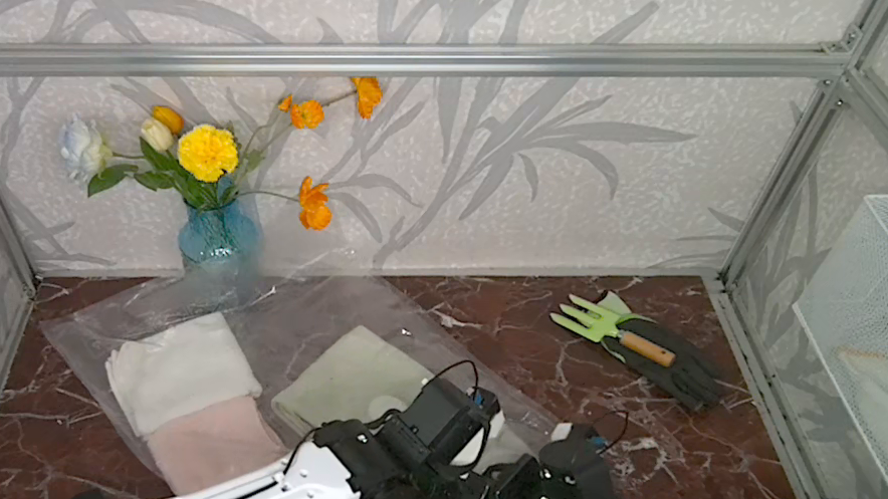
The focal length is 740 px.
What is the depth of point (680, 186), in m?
1.149
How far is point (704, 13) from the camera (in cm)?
94.0
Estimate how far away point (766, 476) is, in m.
0.998
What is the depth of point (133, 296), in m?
1.113
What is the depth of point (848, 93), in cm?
96.7
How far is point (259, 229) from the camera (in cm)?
118.2
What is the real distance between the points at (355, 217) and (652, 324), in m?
0.497
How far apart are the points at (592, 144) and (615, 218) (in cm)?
15.7
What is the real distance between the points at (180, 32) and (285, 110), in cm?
18.2
